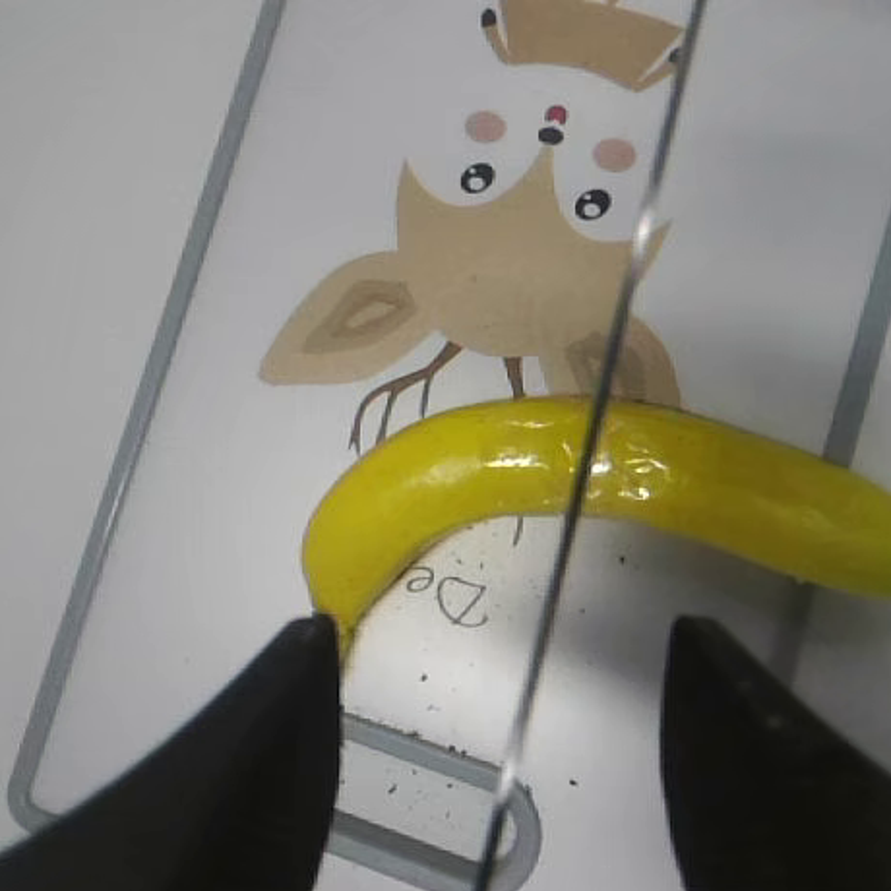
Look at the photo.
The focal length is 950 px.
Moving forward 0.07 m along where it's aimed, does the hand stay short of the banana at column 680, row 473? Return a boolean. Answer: True
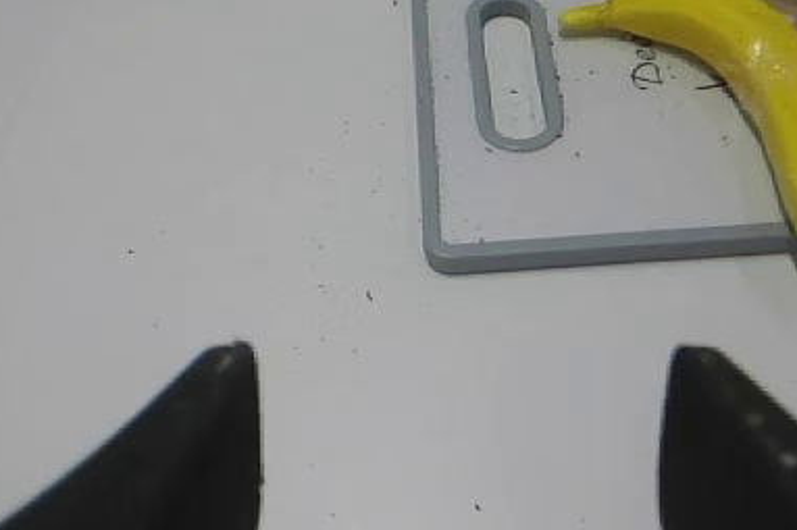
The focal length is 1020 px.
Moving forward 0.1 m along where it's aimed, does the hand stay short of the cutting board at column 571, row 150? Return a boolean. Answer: True
